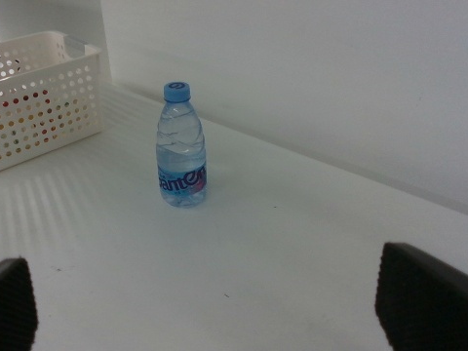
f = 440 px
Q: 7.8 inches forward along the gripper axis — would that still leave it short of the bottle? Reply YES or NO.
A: YES.
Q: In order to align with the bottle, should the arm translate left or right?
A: Left.
